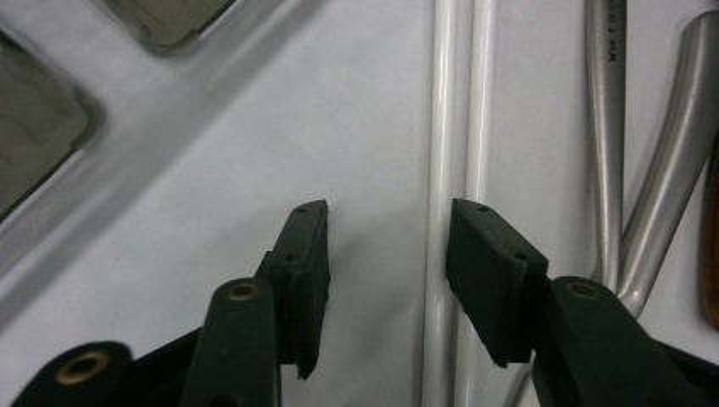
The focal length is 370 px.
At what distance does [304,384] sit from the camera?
105mm

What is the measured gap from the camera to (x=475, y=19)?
0.13 metres

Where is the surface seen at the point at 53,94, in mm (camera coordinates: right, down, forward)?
(-88, -32, 105)

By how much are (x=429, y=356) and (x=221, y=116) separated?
0.10 m

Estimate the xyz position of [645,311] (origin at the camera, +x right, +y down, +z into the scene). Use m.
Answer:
(0.088, 0.033, 0.113)

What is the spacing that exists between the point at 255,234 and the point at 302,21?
73mm

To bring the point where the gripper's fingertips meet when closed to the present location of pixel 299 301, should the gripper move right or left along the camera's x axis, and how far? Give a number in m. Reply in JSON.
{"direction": "left", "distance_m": 0.021}

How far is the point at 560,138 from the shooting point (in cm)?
12.1

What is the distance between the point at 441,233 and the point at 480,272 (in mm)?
36

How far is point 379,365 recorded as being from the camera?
4.19 inches

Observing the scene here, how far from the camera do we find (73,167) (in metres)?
0.11

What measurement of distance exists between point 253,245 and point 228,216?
0.01 m

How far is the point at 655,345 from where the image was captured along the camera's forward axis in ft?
0.17

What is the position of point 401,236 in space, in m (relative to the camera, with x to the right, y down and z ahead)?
(0.013, 0.010, 0.113)

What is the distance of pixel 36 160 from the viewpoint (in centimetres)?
10.0

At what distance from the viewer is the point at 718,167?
118 millimetres

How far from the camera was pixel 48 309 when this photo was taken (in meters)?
0.10

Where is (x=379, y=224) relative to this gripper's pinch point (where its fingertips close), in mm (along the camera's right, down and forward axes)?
(-4, -1, 0)

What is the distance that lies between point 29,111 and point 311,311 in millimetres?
100

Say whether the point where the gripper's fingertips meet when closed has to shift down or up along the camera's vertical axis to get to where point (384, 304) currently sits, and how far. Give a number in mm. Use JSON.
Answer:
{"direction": "down", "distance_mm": 22}

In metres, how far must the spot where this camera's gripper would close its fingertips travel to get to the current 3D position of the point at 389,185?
0.01
